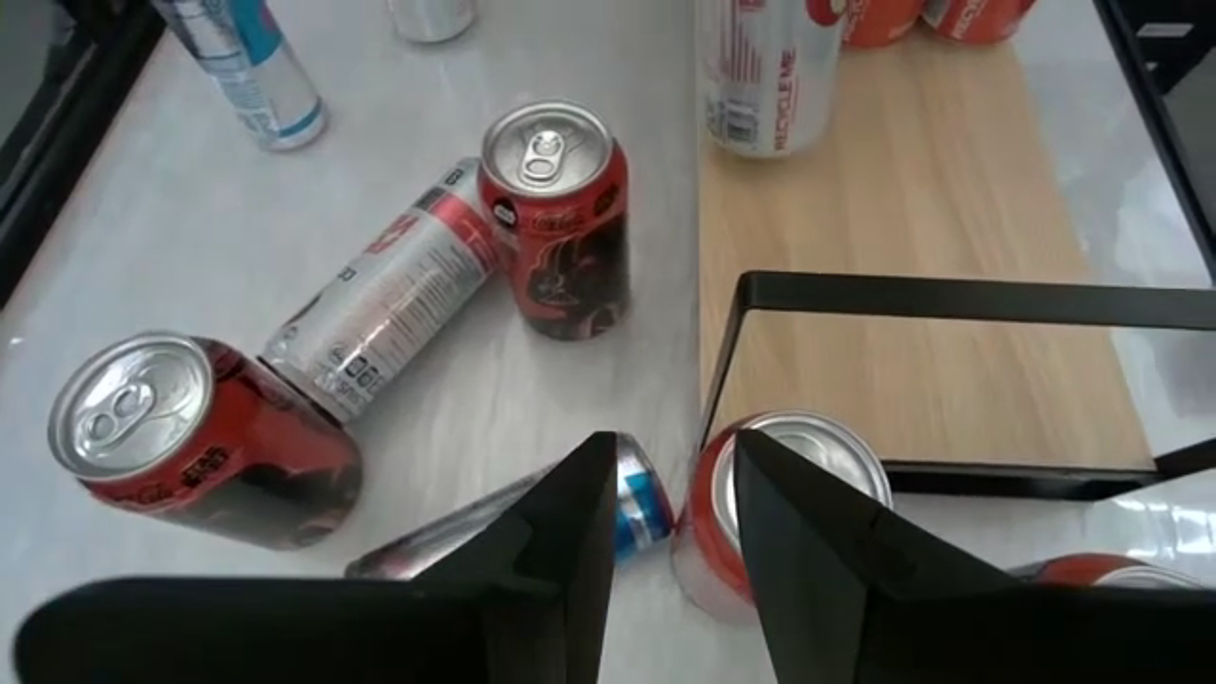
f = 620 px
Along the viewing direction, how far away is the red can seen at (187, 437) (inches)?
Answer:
approx. 8.0 in
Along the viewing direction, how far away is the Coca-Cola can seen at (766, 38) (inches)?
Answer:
approx. 10.9 in
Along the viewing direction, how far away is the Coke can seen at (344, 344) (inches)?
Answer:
approx. 11.7 in
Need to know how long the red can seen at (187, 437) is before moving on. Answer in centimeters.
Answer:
approx. 12.3 cm
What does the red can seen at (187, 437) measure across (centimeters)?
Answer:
approx. 6.6 cm
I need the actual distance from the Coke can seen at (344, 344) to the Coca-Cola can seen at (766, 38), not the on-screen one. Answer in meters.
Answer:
approx. 0.244 m
